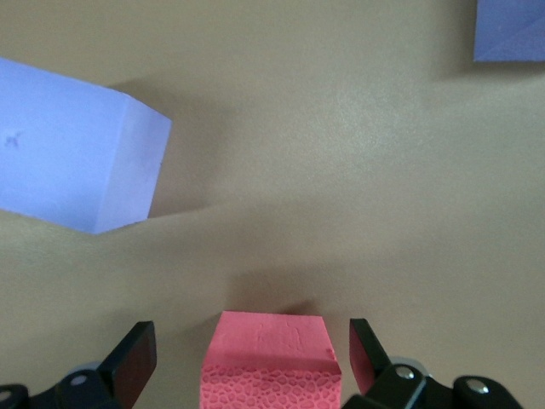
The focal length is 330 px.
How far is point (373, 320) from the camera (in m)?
0.197
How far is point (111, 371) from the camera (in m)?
0.112
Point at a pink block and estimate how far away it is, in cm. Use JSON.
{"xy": [267, 360], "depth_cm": 14.1}
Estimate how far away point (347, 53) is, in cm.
18.7
